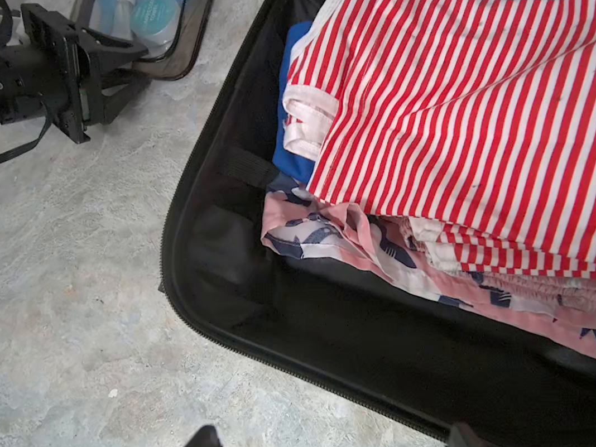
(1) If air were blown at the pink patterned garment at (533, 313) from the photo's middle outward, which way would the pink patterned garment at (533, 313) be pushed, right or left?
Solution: right
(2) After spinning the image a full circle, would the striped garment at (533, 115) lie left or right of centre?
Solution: right
